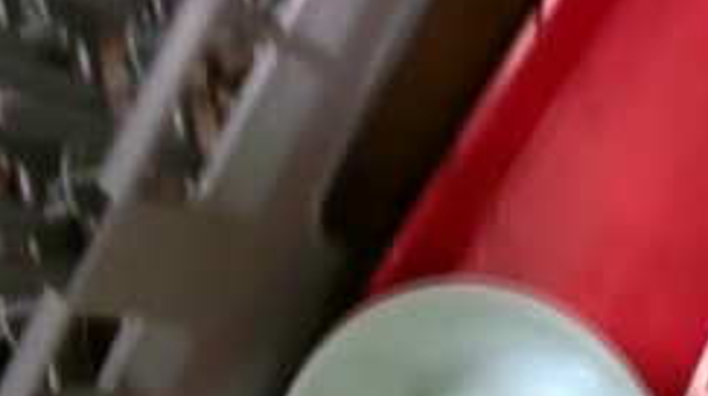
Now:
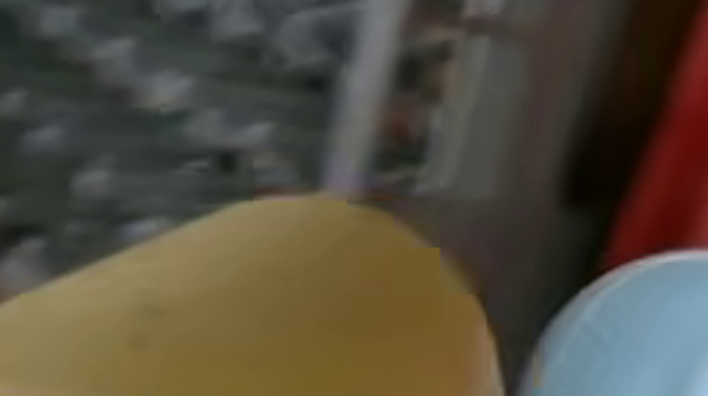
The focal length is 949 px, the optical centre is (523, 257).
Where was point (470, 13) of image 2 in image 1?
[285, 27]
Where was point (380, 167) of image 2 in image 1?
[168, 165]
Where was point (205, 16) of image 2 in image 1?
out of view
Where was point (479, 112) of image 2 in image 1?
[272, 126]
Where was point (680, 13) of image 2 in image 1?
[471, 69]
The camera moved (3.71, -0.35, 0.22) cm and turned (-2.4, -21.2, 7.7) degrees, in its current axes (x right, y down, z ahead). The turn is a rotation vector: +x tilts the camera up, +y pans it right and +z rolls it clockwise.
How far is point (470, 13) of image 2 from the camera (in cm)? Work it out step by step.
In image 1: (285, 27)
Lens distortion: small
With the camera's turn undone = (285, 27) rotated by (2.4, 21.2, -7.7) degrees = (609, 1)
Parallax in x = 609 - 470 = 139 px
Pixels from centre = 609 - 523 = 86 px
Depth = (focal length * move right - pixels from centre * move ahead) / parallax = (949 * 3.71 - 86 * 0.22) / 139 = (3520.79 - 18.92) / 139 = 3501.87 / 139 = 25.2 cm
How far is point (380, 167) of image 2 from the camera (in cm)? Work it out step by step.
In image 1: (168, 165)
Lens distortion: small
With the camera's turn undone = (168, 165) rotated by (2.4, 21.2, -7.7) degrees = (522, 154)
Parallax in x = 522 - 380 = 142 px
Pixels from centre = 522 - 523 = -1 px
Depth = (focal length * move right - pixels from centre * move ahead) / parallax = (949 * 3.71 - (-1) * 0.22) / 142 = (3520.79 - (-0.22)) / 142 = 3521.01 / 142 = 24.8 cm
